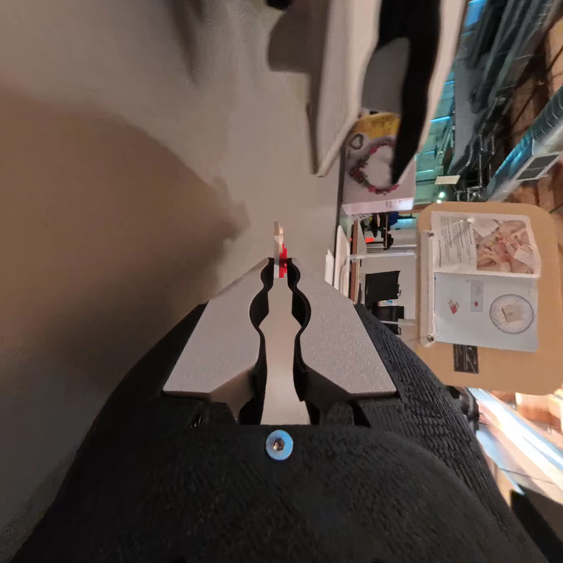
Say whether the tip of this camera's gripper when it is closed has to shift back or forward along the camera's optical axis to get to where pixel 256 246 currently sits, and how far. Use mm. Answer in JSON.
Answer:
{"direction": "forward", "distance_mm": 40}

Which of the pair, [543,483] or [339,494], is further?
[543,483]

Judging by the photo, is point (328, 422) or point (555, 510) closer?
point (328, 422)

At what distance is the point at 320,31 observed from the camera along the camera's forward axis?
0.085m

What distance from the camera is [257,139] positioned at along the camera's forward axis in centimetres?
18.9

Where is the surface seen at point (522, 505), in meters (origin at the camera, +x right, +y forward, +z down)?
(0.407, 0.398, 0.377)

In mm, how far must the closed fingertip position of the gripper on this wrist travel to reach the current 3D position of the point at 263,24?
203

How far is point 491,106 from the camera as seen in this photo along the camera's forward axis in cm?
497.0

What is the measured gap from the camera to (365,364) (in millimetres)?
72

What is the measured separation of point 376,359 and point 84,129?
0.415 feet

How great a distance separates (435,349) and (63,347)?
19.71 inches

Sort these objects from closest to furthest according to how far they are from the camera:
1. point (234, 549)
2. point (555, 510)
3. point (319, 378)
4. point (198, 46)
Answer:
point (234, 549), point (319, 378), point (198, 46), point (555, 510)

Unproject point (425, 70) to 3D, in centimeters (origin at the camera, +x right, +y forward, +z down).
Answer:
(7.5, 12.3, -11.0)

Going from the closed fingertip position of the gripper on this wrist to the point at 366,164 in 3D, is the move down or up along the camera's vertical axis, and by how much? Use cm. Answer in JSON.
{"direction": "up", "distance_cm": 23.5}

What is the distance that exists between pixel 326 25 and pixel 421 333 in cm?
45.2

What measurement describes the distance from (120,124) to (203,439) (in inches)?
4.58

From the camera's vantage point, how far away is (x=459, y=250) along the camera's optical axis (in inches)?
17.19

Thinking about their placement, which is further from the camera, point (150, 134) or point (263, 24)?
point (263, 24)

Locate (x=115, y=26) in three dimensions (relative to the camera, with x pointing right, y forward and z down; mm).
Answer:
(-65, 92, -100)

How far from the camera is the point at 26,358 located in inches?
2.81

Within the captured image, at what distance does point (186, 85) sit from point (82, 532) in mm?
169

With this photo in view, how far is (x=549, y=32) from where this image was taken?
384.7 cm

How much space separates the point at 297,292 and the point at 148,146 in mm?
93

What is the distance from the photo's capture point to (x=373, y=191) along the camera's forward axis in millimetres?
489

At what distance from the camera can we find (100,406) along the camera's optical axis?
0.090 m

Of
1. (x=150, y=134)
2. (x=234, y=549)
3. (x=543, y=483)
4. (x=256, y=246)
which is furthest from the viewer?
(x=543, y=483)

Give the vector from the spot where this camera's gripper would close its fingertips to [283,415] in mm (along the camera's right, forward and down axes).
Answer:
(3, 101, 158)
